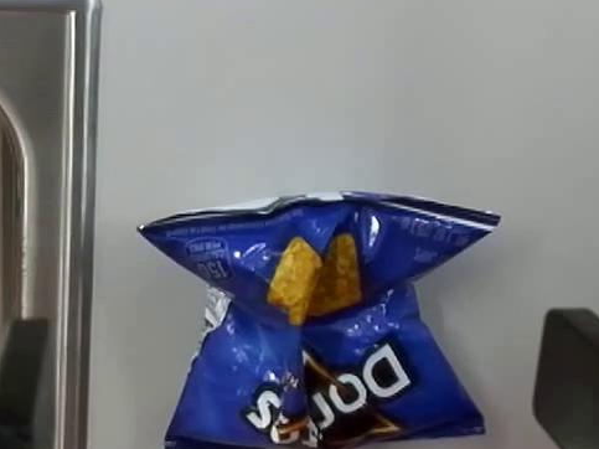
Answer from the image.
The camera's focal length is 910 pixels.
Prompt: How far does the spot at (352,0) lie from the point of view of this shot?
Response: 38.9 cm from the camera.

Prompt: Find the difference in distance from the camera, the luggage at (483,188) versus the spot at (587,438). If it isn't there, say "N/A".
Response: N/A

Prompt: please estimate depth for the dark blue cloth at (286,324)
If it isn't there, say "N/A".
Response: N/A

